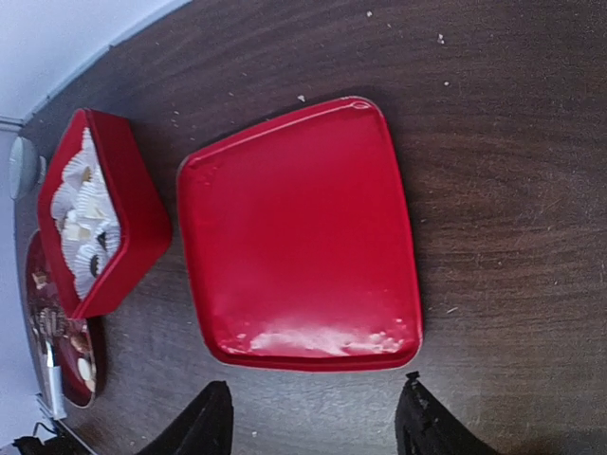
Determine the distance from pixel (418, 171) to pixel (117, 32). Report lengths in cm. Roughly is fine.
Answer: Around 45cm, point to point.
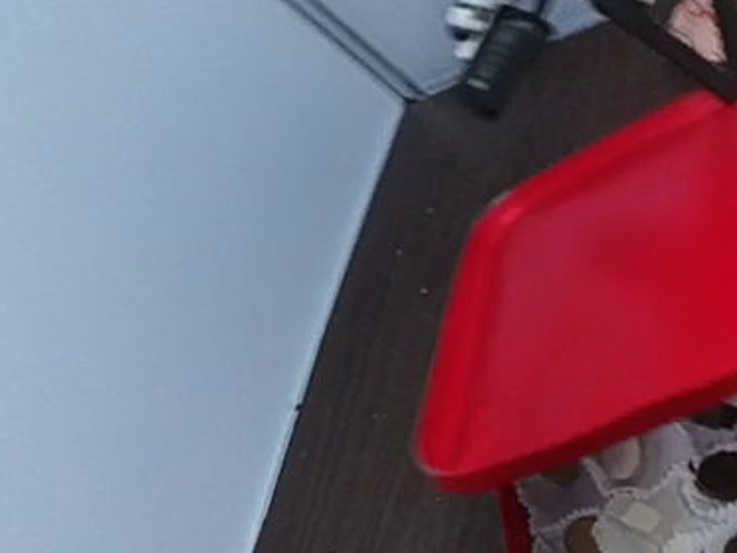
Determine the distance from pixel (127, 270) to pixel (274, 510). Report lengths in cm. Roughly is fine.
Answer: Around 30cm, point to point.
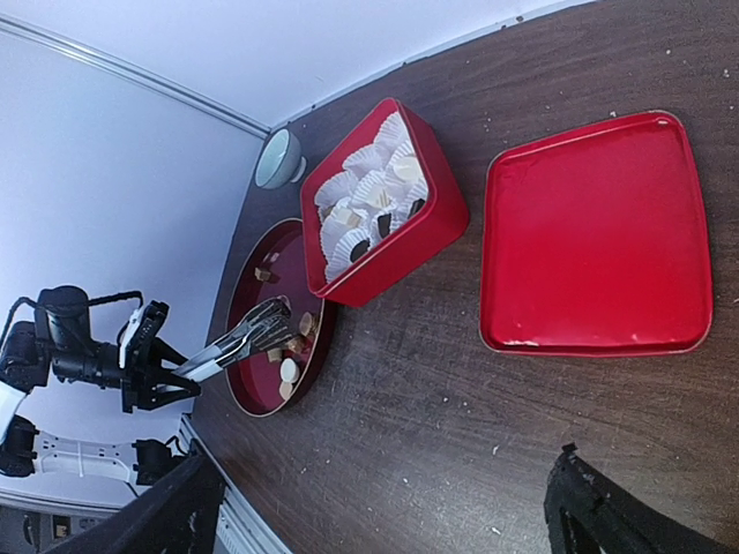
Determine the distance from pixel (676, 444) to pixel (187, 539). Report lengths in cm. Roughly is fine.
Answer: Around 27cm, point to point.
